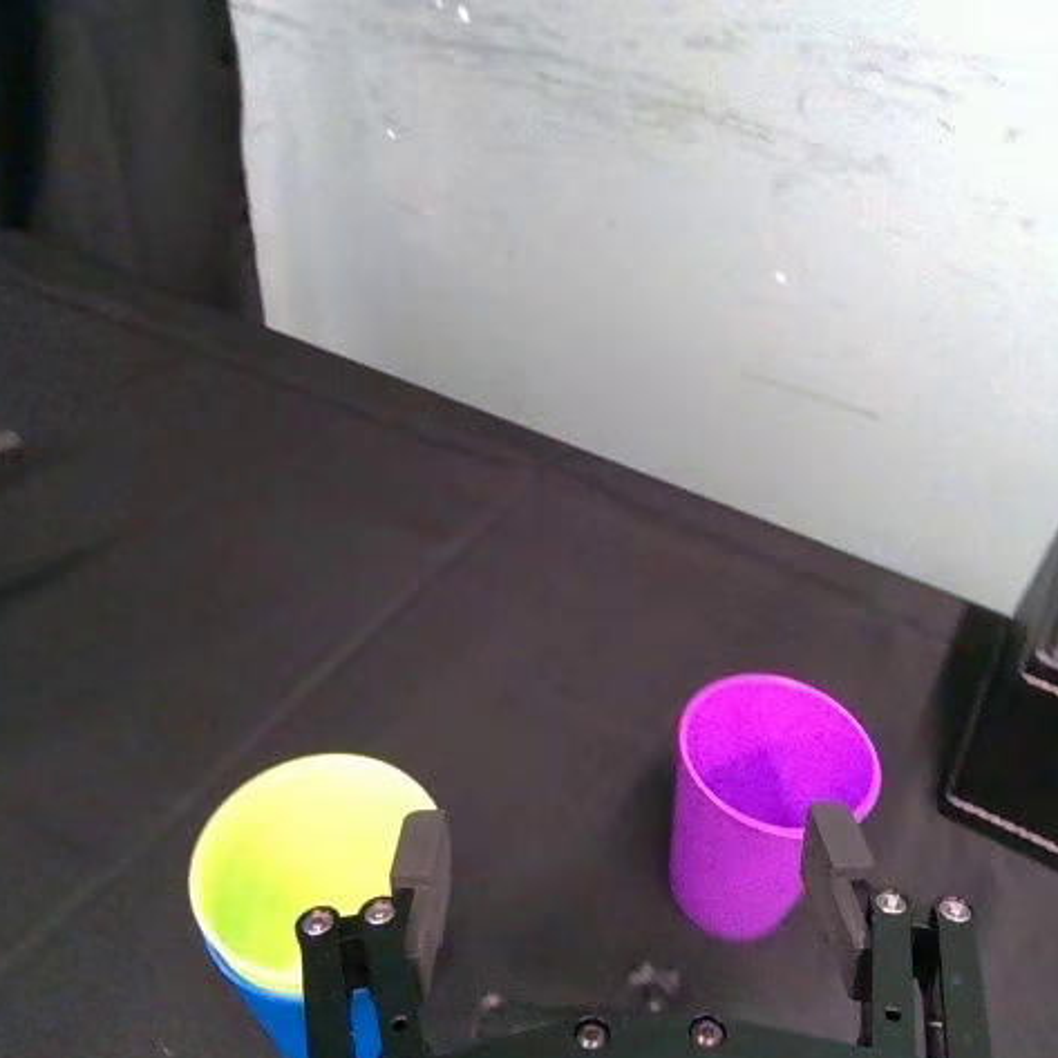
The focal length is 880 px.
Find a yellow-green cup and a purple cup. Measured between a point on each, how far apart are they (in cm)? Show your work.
Yellow-green cup: at (305, 837), depth ≈ 25.5 cm
Purple cup: at (768, 748), depth ≈ 31.8 cm
Gap across the image ≈ 14.9 cm
Depth gap = 31.8 - 25.5 = 6.3 cm
Distance = √(gap across the image² + depth gap²) = √(14.9² + 6.3²) = 16.2 cm
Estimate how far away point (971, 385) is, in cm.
66.1
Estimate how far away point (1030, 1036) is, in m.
0.296
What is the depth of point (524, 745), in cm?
37.3
